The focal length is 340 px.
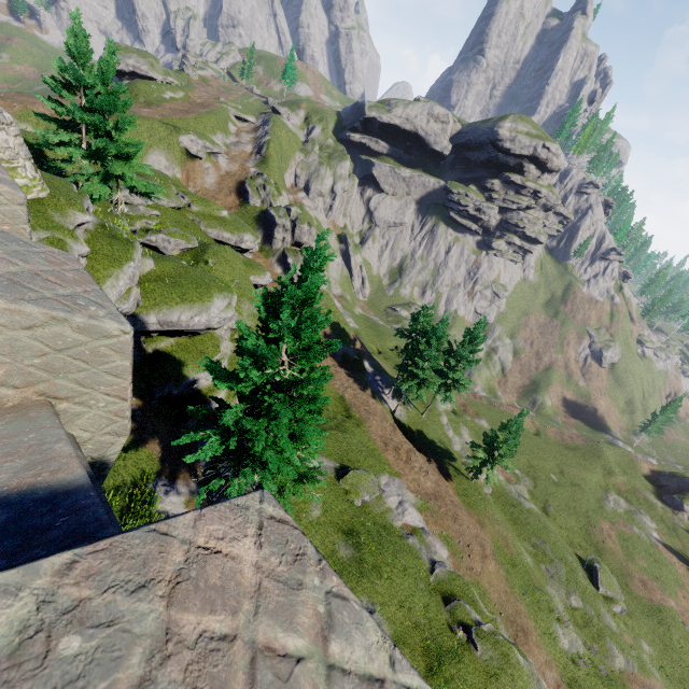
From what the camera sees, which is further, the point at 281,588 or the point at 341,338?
the point at 341,338

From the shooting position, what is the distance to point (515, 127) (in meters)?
68.6

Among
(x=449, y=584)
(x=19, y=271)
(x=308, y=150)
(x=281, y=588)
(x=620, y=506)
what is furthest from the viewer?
(x=308, y=150)

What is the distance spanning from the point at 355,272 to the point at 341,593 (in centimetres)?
6999

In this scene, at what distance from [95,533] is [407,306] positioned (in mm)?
74124

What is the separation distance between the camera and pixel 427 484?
107 ft

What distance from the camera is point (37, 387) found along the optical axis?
92.1 inches

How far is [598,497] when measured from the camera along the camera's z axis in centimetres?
5141

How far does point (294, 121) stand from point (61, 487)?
8733cm

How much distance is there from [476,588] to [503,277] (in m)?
68.4

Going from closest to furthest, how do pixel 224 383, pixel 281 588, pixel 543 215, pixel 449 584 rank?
pixel 281 588, pixel 224 383, pixel 449 584, pixel 543 215

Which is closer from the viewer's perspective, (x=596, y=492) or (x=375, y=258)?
(x=596, y=492)

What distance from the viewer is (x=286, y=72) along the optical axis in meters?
77.2

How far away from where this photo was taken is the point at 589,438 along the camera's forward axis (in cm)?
6431

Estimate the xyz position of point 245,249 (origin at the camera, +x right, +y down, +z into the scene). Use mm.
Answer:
(-10410, -10069, 36406)

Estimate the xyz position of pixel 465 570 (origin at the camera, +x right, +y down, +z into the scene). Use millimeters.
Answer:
(9668, 18004, 27500)

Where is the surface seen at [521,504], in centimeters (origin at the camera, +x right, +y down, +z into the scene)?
(2122, 1916, 4128)

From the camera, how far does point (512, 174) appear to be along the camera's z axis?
7188 cm

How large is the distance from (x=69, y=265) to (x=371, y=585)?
70.2 ft

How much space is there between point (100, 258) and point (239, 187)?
43524 mm

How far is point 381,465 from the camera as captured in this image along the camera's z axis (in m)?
31.5

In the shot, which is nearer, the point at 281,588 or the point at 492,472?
the point at 281,588

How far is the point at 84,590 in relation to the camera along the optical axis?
101 centimetres
